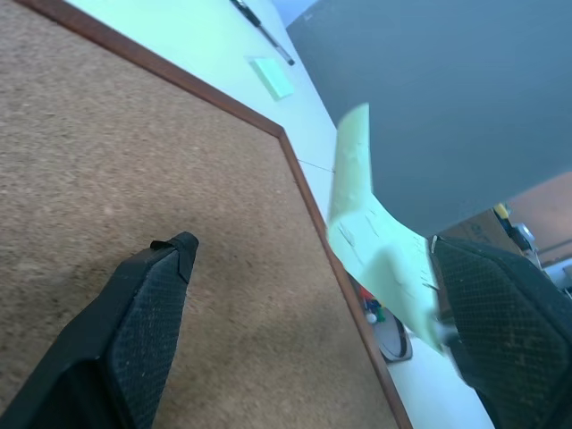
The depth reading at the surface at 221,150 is 22 centimeters.
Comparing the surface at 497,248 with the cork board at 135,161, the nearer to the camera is the surface at 497,248.
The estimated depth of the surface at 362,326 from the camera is 26 centimeters.
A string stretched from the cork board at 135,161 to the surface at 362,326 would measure 19 centimeters.
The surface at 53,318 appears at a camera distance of 10 centimeters.
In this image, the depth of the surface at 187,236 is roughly 11 centimeters.
